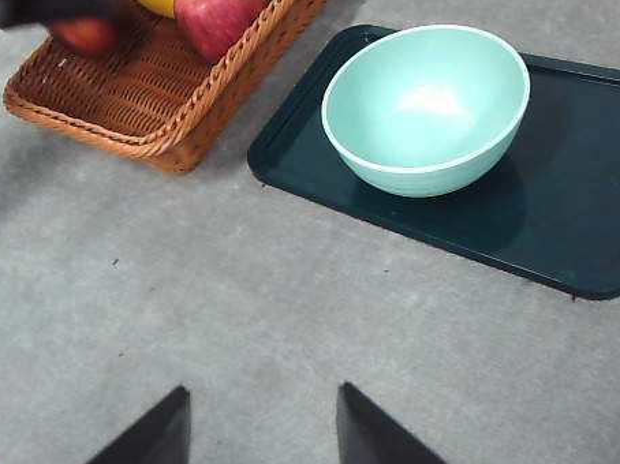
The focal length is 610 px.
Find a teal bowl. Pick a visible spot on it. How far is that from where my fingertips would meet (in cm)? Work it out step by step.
Where the fingertips would meet: pixel (265, 405), depth ≈ 12.3 cm
Teal bowl: pixel (424, 108), depth ≈ 42.1 cm
Ahead = object depth - fingertip depth = 42.1 - 12.3 = 29.8 cm
Right of the fingertips ≈ 11.0 cm
Down from the fingertips ≈ -13.2 cm
Total distance = √(ahead² + right² + down²) = √(29.8² + 11.0² + (-13.2)²) = 34.4 cm
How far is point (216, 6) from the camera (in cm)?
46.1
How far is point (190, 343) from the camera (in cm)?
39.4
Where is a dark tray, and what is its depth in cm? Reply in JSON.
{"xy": [570, 214], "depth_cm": 36.0}
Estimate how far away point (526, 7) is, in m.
0.466
